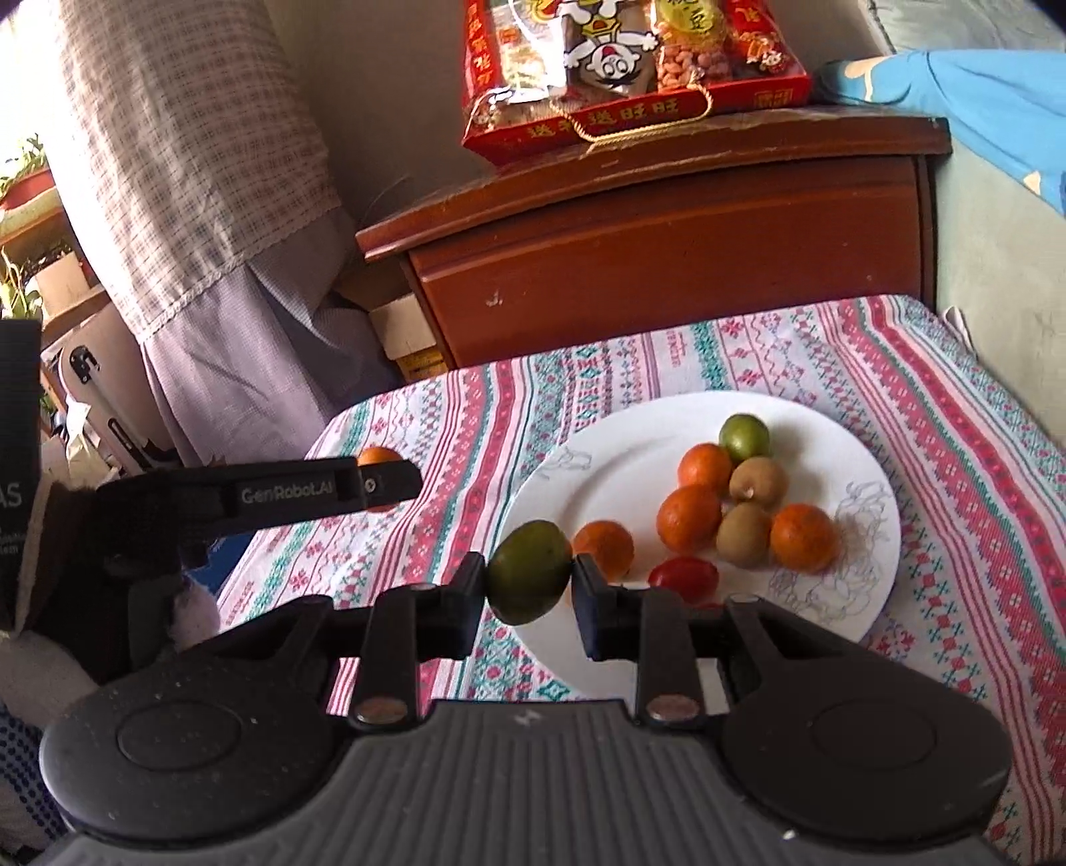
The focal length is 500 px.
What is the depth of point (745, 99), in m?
0.388
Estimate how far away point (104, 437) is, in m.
0.585
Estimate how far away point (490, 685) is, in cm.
21.2
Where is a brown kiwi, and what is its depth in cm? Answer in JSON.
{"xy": [741, 542], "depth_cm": 20.1}
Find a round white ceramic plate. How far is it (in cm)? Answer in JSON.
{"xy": [616, 467], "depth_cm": 28.9}
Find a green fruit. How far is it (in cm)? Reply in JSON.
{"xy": [527, 575], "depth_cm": 13.1}
